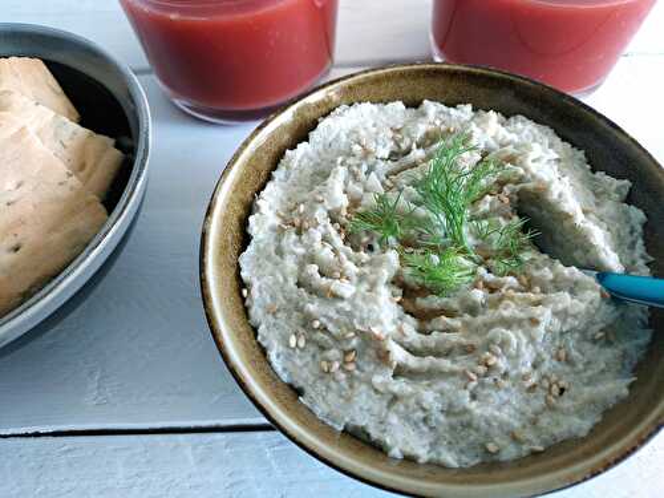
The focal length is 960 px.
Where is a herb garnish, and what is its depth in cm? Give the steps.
Pixel: (445, 222)
Opposite edges: (356, 213), (529, 242)
Size in the image = sqrt((529 - 356)^2 + (242 - 213)^2) = 175 px
True size: about 5.1 cm
Distance from the camera = focal length * true size / size in the image = 960 * 5.1 / 175 = 28.0 cm
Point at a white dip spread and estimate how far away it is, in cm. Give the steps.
Pixel: (464, 333)
Opposite edges: (249, 226), (639, 353)
Size in the image = sqrt((639 - 249)^2 + (353 - 226)^2) = 410 px
True size: about 11.4 cm
Distance from the camera = focal length * true size / size in the image = 960 * 11.4 / 410 = 26.7 cm
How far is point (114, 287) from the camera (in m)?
0.307
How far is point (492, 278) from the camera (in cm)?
27.1
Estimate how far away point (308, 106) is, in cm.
29.9
